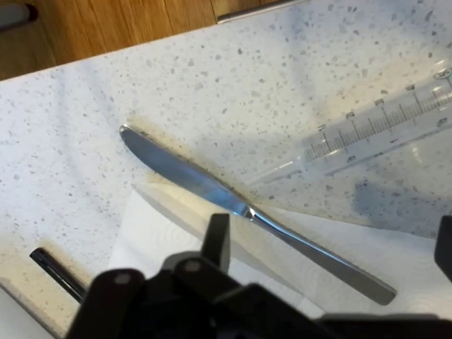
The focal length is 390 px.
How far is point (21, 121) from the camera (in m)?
0.29
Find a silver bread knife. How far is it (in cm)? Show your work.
Pixel: (177, 170)
Endpoints: (120, 134), (392, 300)
Size in the image = √((392 - 120)² + (300 - 134)²) = 319 px
True size ≈ 22.6 cm
Depth = focal length · true size / size in the image = 390 · 22.6 / 319 = 27.6 cm
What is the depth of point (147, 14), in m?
1.17
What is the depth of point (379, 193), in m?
0.26
